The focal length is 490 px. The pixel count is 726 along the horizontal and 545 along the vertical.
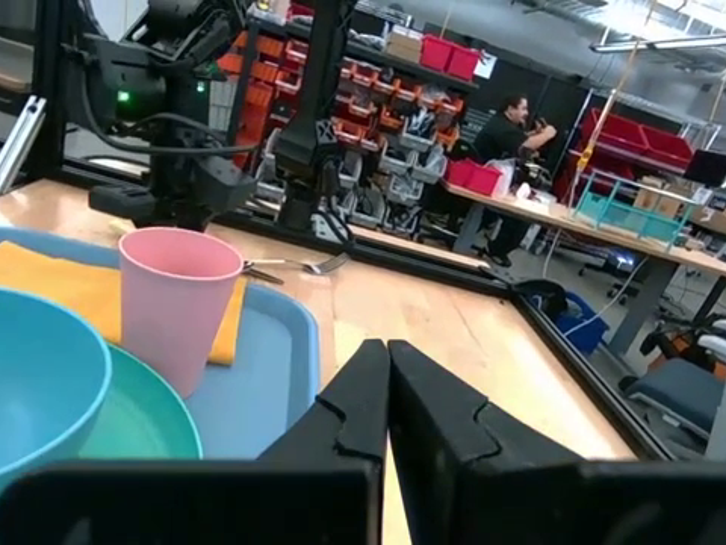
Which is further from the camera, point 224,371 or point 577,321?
point 577,321

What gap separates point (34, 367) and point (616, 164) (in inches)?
163.14

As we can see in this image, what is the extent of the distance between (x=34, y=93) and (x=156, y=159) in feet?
0.94

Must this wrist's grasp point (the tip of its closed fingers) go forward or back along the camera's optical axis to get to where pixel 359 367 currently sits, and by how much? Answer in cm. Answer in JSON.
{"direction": "back", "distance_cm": 2.1}

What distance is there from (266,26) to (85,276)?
2.04 m

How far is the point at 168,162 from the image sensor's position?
1.514 feet

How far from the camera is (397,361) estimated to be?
0.09 meters

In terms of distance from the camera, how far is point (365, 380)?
0.08 meters

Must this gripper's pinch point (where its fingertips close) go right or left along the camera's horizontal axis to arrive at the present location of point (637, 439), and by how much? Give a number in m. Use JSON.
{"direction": "right", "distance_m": 0.272}

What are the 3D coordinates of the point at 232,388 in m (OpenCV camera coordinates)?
(-0.104, 0.092, 0.381)

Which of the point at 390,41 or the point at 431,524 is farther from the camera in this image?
the point at 390,41

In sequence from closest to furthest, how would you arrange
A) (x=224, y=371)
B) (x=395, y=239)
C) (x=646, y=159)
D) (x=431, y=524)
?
(x=431, y=524)
(x=224, y=371)
(x=395, y=239)
(x=646, y=159)

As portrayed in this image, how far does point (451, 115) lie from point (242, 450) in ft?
6.67

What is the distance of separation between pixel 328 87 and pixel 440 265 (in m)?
0.34

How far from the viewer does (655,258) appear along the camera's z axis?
9.621ft

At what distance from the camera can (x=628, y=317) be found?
119.96 inches

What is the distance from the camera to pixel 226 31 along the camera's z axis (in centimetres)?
44.5

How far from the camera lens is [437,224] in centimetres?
262.9

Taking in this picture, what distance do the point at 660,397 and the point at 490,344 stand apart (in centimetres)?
137.8

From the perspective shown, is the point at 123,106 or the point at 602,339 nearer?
the point at 123,106

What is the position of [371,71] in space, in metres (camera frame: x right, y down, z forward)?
(0.033, -0.852, 2.082)

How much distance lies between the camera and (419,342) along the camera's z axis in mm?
567

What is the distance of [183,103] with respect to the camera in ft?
1.48

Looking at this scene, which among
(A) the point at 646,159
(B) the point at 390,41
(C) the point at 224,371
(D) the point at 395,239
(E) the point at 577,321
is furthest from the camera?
(A) the point at 646,159

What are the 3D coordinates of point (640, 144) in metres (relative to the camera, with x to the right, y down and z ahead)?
(2.036, -0.940, 3.693)

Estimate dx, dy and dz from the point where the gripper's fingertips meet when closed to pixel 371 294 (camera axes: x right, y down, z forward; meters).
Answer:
(0.006, 0.010, 0.539)

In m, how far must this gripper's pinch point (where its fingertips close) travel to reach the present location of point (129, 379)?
0.24
